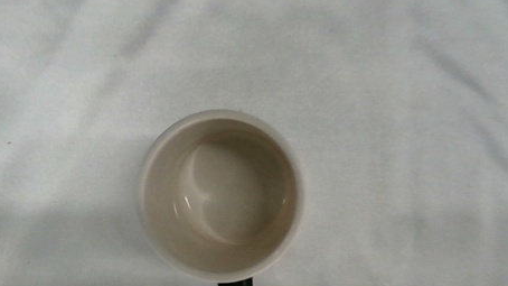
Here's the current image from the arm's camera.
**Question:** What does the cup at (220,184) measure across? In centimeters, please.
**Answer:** 11.0 cm.

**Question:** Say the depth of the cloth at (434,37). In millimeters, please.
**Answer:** 329 mm.

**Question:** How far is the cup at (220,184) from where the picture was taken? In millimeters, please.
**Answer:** 321 mm.

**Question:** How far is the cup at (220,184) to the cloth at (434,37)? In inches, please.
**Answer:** 7.7 in.

